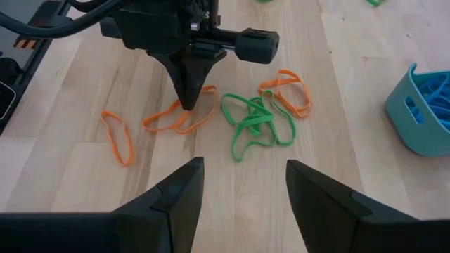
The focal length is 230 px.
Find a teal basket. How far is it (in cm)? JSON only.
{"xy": [425, 135], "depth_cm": 23.6}
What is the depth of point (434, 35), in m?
0.36
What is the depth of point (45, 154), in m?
0.26
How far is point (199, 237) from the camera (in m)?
0.22
